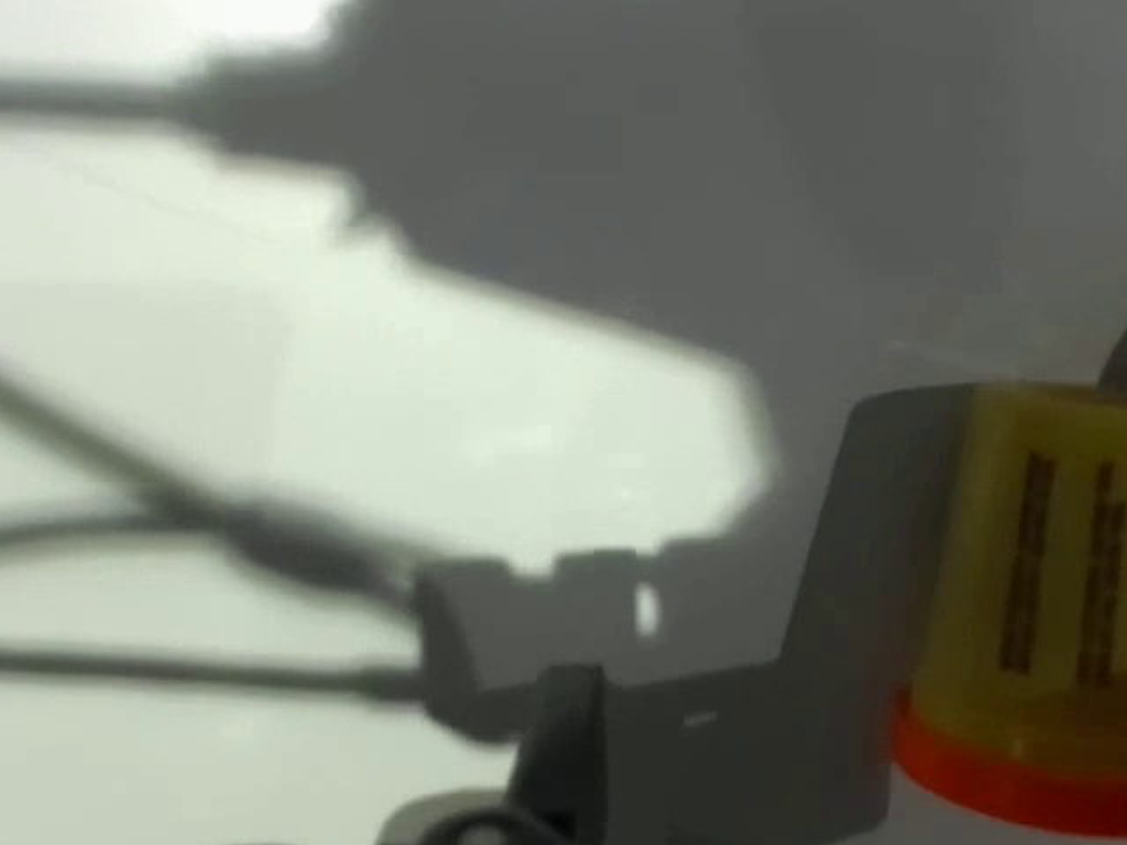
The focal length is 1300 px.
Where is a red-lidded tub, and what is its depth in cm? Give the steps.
Pixel: (1078, 576)
Edges: (1054, 829), (1121, 399)
Size in pixels = sqrt((1121 - 1054)^2 + (829 - 399)^2) = 435 px
True size ≈ 5.8 cm
Depth = focal length * true size / size in pixels = 1300 * 5.8 / 435 = 17.3 cm
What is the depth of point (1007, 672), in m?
0.175
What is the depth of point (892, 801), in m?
0.226
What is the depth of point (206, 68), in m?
0.178
